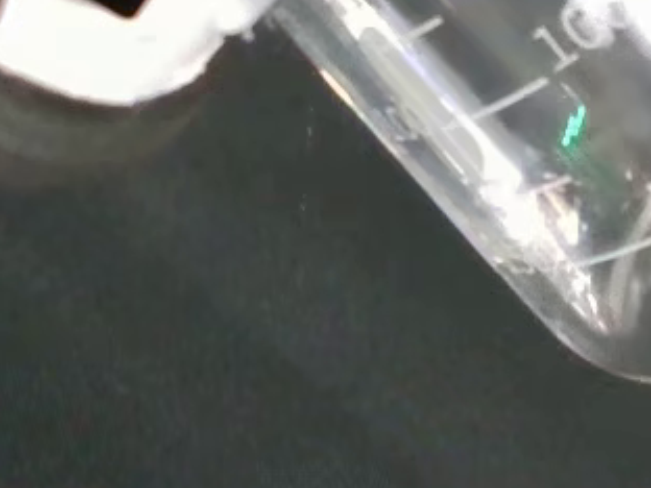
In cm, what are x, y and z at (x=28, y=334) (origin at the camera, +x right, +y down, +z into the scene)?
(-5.4, 1.7, 23.6)

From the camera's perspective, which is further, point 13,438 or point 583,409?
point 583,409

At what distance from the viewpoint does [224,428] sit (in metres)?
0.247

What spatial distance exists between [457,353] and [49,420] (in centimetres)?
8.5

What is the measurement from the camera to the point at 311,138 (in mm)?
262

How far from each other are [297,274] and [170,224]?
2.8 cm

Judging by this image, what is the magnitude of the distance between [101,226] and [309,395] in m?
0.053

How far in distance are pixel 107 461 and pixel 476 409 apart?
78mm

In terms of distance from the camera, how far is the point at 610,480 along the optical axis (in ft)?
0.911

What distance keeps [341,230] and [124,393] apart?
0.055 m

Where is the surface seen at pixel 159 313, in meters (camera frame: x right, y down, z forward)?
(-0.032, 0.013, 0.246)

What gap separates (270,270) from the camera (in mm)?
255

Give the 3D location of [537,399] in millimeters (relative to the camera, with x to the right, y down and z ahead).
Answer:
(46, 34, 274)

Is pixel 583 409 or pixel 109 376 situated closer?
pixel 109 376

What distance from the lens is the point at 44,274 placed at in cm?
23.9

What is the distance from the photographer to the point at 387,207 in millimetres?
267

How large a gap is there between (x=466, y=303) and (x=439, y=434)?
2.9 cm

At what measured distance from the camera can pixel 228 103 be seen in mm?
257

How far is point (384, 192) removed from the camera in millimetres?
267

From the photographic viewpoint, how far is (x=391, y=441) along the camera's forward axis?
0.260m
